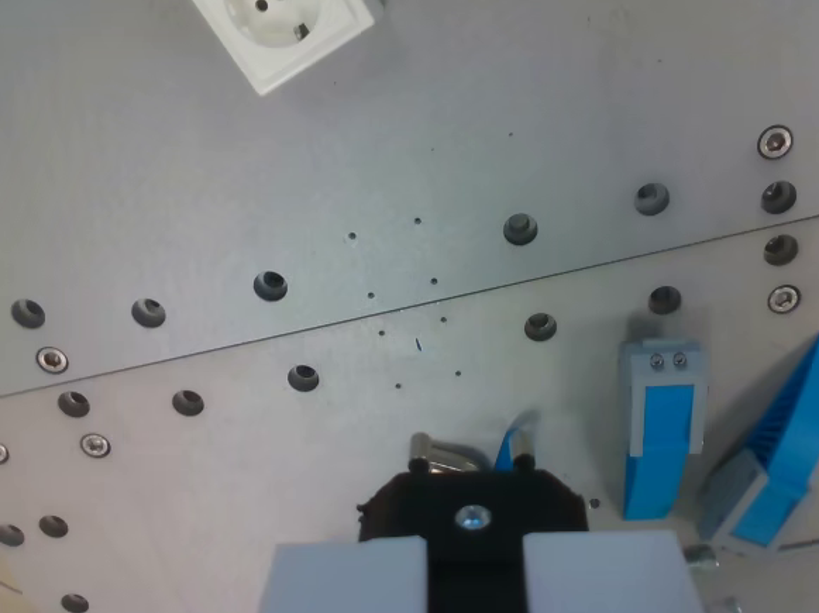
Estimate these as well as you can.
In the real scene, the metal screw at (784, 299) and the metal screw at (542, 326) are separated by 5.4 inches, point to point.
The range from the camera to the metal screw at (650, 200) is 17.9 inches.
